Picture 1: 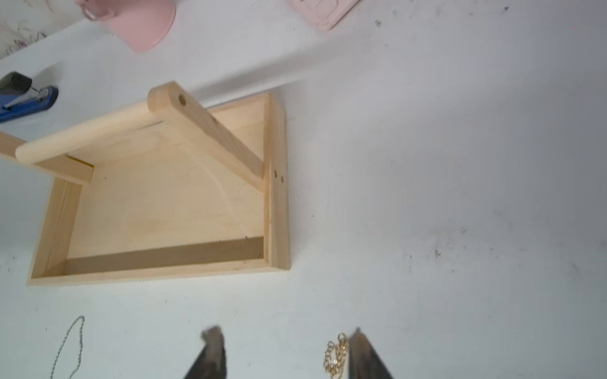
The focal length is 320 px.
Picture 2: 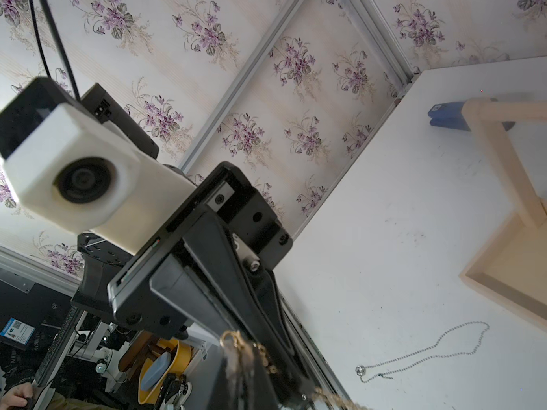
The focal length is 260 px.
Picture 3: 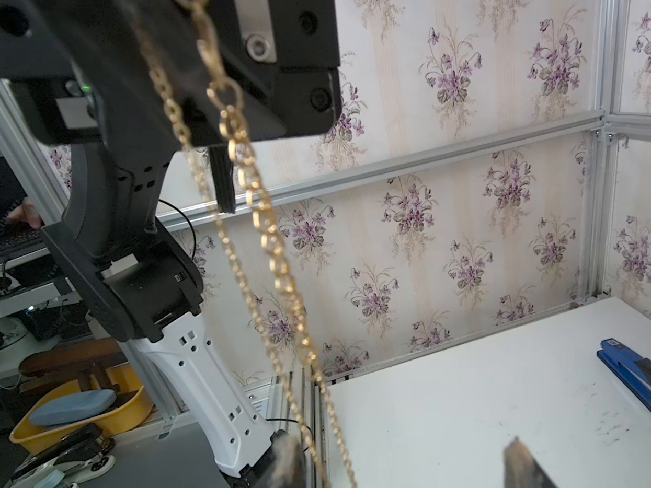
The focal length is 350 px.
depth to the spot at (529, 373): 0.603 meters
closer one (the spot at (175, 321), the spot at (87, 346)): The spot at (175, 321)
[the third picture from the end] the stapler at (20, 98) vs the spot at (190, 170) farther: The stapler at (20, 98)
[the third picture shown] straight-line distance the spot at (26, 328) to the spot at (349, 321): 0.958 meters
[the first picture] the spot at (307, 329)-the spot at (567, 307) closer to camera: The spot at (567, 307)
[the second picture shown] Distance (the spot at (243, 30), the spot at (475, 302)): 0.702 meters
